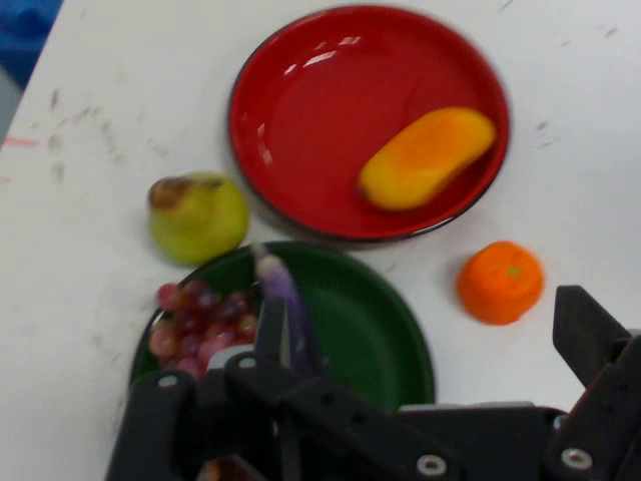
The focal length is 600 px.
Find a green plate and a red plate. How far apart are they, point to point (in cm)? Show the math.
Green plate: at (381, 321), depth ~ 46.6 cm
Red plate: at (301, 120), depth ~ 54.5 cm
Difference across the image ~ 18.2 cm
Depth difference = 54.5 - 46.6 = 7.9 cm
Total distance = sqrt(difference across the image**2 + depth difference**2) = sqrt(18.2**2 + 7.9**2) = 19.8 cm
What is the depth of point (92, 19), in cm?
61.5
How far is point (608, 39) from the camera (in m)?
0.58
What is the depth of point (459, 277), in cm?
46.7
